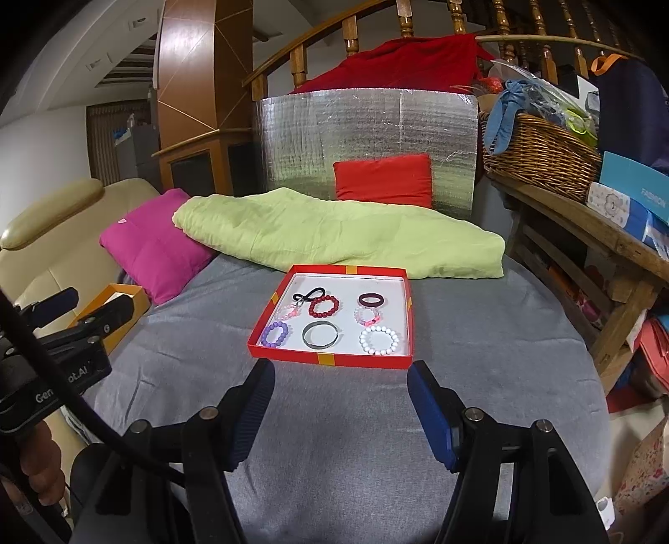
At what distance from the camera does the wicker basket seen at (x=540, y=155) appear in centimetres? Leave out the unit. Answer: 47.7
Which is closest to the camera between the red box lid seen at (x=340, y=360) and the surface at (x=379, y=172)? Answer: red box lid seen at (x=340, y=360)
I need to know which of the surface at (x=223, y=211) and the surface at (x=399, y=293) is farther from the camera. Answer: surface at (x=223, y=211)
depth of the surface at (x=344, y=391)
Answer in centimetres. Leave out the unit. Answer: 34.6
